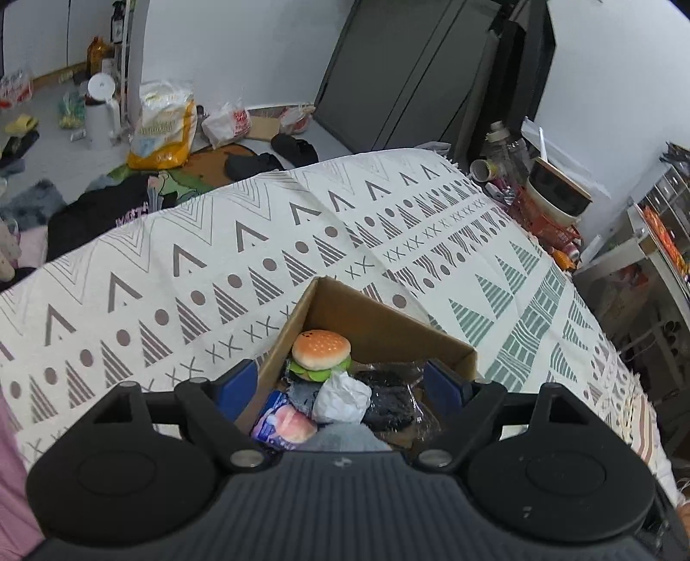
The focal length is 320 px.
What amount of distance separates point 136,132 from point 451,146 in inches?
39.13

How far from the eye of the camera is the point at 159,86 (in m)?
0.784

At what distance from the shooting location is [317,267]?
0.371 m

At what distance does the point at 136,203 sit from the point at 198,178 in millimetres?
315

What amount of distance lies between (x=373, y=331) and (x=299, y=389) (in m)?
0.081

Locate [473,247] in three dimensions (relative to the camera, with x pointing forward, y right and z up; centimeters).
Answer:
(49.8, 21.8, 6.6)

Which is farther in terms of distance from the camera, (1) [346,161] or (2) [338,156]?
(2) [338,156]

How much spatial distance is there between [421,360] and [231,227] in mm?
258

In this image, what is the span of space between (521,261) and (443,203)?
18.1cm

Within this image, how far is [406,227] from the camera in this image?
0.474 metres

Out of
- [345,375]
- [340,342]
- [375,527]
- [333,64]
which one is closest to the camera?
[375,527]

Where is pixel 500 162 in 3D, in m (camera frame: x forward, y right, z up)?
(0.726, 0.416, 0.331)

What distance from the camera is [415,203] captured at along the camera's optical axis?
50.5 centimetres

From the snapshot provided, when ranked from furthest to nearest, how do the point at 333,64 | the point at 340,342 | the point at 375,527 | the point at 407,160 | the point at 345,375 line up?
the point at 333,64 > the point at 407,160 > the point at 340,342 > the point at 345,375 > the point at 375,527

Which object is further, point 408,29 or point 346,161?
point 408,29

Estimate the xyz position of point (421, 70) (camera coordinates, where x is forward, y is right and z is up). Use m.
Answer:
(1.034, 0.315, 0.863)

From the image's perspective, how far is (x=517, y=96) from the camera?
0.554 metres

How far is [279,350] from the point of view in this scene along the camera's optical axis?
0.722 feet

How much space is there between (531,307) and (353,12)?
4.812 feet

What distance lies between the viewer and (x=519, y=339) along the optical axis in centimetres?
41.7

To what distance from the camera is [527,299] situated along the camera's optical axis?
47.3 cm

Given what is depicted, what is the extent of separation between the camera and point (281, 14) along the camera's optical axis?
91.2 centimetres

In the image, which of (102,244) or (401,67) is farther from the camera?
(401,67)
